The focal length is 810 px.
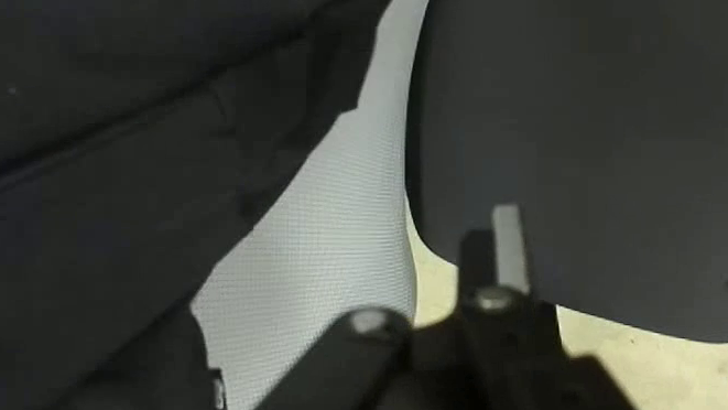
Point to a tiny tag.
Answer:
(220,392)

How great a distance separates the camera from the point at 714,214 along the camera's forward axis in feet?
2.518

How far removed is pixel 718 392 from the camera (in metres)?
1.435

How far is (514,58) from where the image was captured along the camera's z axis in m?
0.756

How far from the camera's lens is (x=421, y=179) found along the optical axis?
84.0 centimetres

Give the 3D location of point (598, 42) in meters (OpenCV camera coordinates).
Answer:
(0.219, -0.152, 0.727)

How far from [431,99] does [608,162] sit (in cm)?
18.7

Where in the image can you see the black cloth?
[53, 133]

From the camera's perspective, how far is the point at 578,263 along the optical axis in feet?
2.733

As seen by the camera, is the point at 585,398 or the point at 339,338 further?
the point at 339,338

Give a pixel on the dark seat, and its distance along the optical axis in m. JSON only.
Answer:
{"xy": [682, 46], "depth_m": 0.708}

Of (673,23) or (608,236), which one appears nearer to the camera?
(673,23)

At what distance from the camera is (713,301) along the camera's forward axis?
0.807 m

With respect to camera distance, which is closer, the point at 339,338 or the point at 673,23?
the point at 339,338

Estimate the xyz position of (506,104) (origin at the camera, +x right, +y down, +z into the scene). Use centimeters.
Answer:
(13.9, -9.9, 77.8)

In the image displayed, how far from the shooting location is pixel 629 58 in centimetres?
72.5

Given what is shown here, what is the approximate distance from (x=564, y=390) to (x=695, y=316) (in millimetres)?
802

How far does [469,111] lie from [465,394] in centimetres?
69.2

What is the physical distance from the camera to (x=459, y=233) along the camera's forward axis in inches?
33.59

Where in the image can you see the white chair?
(307, 250)
